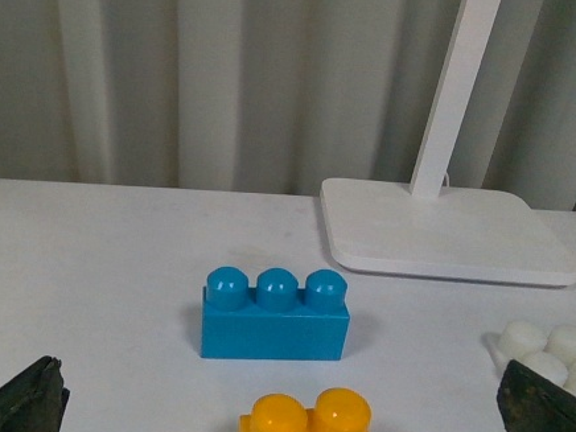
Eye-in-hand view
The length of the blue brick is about four inches.
